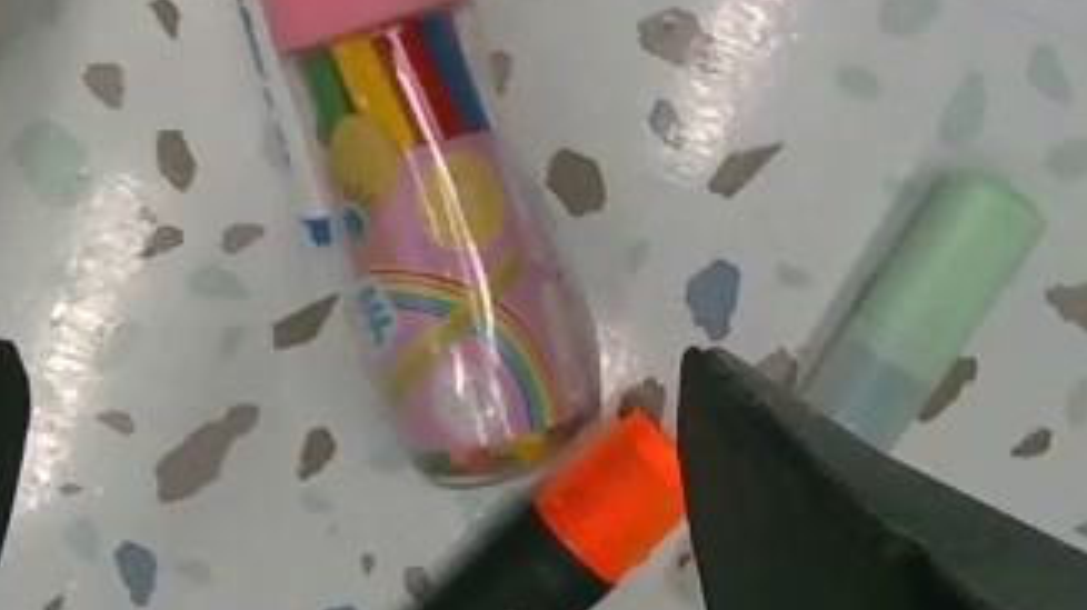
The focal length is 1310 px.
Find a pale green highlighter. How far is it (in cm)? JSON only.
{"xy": [955, 258], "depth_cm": 28.4}
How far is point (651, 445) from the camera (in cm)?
29.4
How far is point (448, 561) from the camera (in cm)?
30.7
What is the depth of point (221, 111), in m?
0.293
